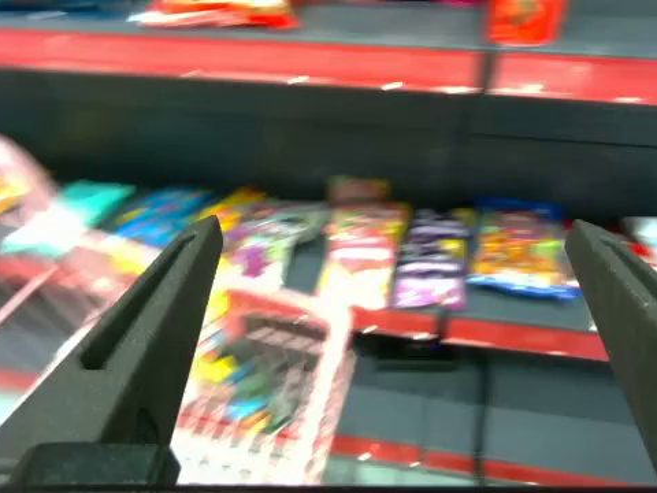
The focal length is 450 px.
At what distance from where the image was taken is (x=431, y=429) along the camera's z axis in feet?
3.212

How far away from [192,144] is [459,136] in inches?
21.03

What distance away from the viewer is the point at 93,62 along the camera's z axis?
54.7 centimetres

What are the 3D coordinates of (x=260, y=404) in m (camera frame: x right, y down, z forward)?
(-0.068, 0.164, 0.464)

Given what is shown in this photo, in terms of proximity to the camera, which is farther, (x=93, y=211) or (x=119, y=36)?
(x=93, y=211)

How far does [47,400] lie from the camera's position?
0.076m

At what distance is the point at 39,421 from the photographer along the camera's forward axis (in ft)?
0.237

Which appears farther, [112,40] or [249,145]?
[249,145]

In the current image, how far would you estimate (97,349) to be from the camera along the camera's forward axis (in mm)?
88

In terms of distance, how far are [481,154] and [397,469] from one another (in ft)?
2.400

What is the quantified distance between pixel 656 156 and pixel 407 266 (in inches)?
19.52

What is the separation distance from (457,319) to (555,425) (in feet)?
1.629

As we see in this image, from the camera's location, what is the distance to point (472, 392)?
1023mm

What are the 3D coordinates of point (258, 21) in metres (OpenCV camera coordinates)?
(-0.076, -0.248, 0.503)

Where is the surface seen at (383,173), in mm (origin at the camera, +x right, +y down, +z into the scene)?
(116, -146, 894)

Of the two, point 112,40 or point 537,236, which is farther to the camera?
point 537,236

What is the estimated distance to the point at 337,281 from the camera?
759mm

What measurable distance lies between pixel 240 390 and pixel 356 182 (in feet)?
1.859

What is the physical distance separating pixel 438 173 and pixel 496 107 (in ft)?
0.549

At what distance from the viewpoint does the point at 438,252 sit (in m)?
0.788

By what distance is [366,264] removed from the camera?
76.6cm

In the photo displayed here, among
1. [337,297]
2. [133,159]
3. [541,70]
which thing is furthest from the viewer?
[133,159]

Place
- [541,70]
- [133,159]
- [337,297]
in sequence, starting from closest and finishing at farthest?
[541,70]
[337,297]
[133,159]
